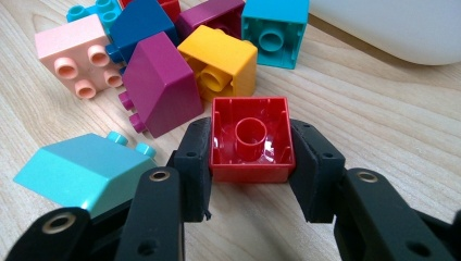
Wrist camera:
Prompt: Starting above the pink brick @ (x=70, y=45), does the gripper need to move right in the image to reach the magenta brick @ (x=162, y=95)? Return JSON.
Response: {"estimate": "yes"}

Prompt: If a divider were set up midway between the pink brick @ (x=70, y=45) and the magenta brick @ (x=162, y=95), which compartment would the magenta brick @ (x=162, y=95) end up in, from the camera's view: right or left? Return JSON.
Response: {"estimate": "right"}

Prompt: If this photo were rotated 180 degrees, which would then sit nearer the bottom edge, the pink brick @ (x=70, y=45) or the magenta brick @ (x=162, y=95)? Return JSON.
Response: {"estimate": "the pink brick"}

